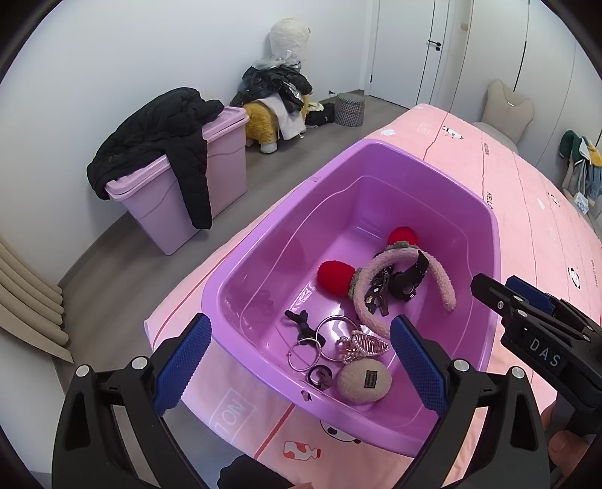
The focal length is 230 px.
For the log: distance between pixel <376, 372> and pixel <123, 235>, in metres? 1.407 m.
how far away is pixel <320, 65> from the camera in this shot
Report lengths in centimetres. 168.9 cm.
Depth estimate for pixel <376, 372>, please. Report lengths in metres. 0.271 m.
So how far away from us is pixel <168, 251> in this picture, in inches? 38.3 in.
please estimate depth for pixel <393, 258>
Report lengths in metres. 0.356 m.
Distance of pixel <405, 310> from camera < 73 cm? Yep.
